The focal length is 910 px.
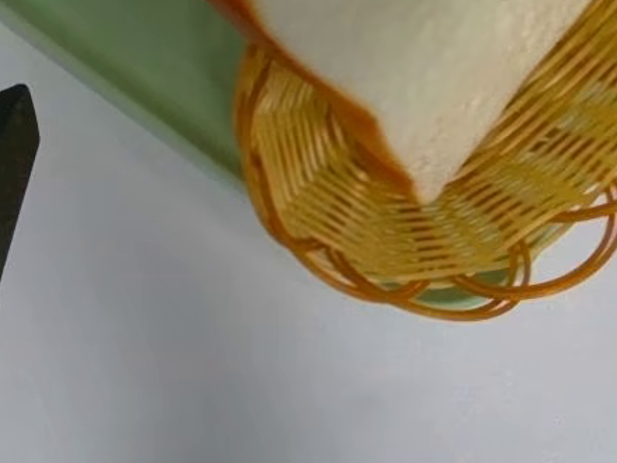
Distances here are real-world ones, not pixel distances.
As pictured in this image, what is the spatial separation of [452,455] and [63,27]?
18.2cm

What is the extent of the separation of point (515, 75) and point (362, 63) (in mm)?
53

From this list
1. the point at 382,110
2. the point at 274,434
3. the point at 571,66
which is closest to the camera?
the point at 382,110

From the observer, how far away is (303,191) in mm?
239

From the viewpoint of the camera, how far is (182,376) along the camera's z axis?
0.28m

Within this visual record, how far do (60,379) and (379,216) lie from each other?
4.29 inches

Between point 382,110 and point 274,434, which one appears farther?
point 274,434

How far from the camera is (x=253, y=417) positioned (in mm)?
290

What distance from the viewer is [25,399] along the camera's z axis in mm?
277

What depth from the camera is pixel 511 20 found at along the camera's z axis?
0.22m

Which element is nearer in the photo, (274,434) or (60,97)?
(60,97)

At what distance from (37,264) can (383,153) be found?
0.364ft

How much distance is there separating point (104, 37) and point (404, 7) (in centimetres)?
9.8

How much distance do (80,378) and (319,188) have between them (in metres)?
0.10

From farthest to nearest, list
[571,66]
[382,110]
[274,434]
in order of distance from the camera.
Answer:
[274,434]
[571,66]
[382,110]

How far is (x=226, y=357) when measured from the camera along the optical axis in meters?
0.28

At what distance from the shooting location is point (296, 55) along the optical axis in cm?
19.3

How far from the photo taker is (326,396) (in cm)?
29.2

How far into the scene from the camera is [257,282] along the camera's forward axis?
0.28 meters

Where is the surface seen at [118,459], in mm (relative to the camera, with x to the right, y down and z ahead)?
(-58, 69, 285)

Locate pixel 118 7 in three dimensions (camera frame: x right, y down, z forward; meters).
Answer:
(-0.055, -0.065, 0.258)

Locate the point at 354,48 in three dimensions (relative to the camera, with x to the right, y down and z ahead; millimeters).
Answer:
(10, -41, 200)
